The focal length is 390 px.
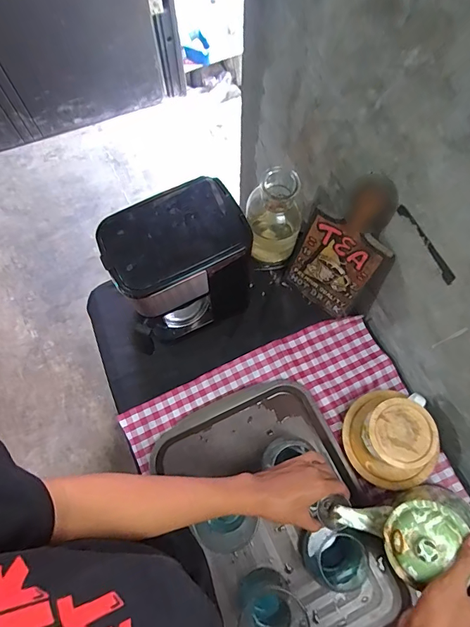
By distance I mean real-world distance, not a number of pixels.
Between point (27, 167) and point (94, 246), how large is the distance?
1.707 ft

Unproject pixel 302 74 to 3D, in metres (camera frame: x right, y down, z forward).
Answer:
(0.110, -0.391, 0.645)

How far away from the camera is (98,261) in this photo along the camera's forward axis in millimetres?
1654

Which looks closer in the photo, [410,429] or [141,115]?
[410,429]

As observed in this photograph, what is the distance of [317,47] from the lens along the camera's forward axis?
0.584 metres

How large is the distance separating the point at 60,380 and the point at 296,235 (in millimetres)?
1118

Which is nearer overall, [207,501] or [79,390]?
[207,501]

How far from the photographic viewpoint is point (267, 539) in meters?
0.639

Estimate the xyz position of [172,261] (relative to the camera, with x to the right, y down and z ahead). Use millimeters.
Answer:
(-84, -71, 533)

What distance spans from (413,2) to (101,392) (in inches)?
54.34

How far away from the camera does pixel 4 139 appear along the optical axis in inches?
68.99

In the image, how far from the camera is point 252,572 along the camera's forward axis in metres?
0.626

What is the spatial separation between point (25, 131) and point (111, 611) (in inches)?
78.58

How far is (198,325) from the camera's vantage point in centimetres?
72.5

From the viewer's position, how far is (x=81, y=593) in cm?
27.7

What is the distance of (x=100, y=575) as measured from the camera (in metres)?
0.298

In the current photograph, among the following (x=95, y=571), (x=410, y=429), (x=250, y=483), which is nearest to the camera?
(x=95, y=571)

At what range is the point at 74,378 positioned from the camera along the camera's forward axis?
146.4 cm

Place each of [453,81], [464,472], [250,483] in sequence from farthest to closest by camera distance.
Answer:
[464,472] > [250,483] > [453,81]

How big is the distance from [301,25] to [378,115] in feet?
0.684

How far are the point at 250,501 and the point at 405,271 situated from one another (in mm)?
395

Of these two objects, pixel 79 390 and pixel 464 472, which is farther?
pixel 79 390

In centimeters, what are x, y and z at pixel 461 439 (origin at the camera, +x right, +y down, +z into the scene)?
(37.0, 20.6, 64.4)
